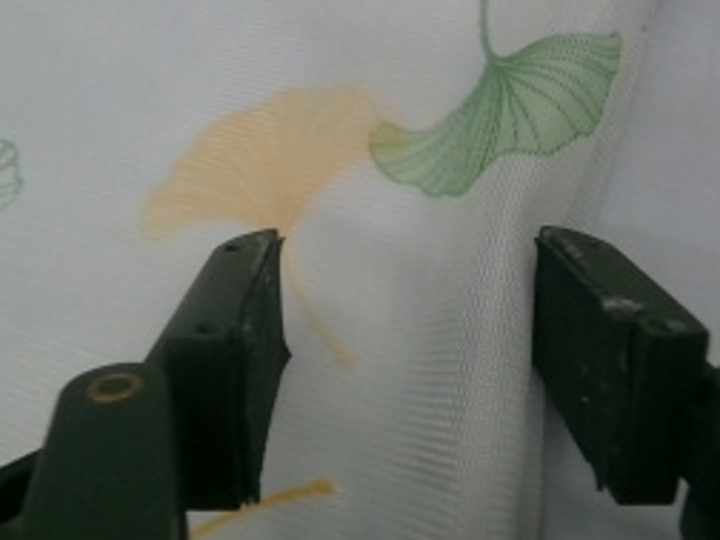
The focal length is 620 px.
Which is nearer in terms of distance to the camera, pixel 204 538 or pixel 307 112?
pixel 204 538

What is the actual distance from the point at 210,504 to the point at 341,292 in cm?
5.2

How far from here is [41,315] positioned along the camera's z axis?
0.13 meters

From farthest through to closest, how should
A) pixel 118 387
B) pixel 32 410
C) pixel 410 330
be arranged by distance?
pixel 32 410 > pixel 410 330 > pixel 118 387

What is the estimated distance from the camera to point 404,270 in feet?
0.39

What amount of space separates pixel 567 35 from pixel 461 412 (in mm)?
87

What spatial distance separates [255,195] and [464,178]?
0.04 metres

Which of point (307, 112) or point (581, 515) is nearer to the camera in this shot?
point (581, 515)

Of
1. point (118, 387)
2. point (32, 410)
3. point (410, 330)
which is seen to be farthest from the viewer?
point (32, 410)

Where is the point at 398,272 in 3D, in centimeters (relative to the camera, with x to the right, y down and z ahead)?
(0.8, 0.1, 12.0)

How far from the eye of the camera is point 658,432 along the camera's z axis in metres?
0.07

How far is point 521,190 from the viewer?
96 mm

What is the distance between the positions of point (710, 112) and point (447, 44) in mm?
56

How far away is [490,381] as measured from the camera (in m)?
0.09

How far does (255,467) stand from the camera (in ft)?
0.26

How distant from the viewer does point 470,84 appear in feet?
0.43

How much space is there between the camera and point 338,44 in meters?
0.14

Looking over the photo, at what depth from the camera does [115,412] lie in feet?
0.22

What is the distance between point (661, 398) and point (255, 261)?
55 millimetres

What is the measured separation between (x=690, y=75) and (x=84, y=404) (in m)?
0.13

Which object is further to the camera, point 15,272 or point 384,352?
point 15,272

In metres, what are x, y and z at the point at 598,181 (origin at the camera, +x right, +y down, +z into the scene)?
(0.046, -0.017, 0.119)

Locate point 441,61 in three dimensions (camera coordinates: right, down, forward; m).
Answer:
(0.018, -0.046, 0.135)
